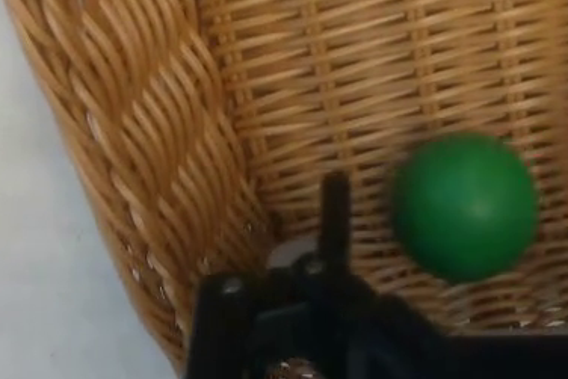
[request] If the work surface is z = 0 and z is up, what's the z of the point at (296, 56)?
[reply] about 1.5 centimeters
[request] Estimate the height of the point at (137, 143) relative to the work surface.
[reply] about 5.5 centimeters
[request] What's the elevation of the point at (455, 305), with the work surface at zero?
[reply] about 2.9 centimeters
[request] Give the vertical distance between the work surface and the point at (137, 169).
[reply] about 5.9 centimeters
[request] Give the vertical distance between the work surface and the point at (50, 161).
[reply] about 0.0 centimeters
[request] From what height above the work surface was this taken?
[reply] about 28.5 centimeters
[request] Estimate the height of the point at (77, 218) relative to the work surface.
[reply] about 0.0 centimeters
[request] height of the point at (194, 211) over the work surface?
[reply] about 4.3 centimeters
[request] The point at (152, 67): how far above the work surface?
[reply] about 4.0 centimeters
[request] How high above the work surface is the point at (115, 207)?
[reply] about 6.4 centimeters
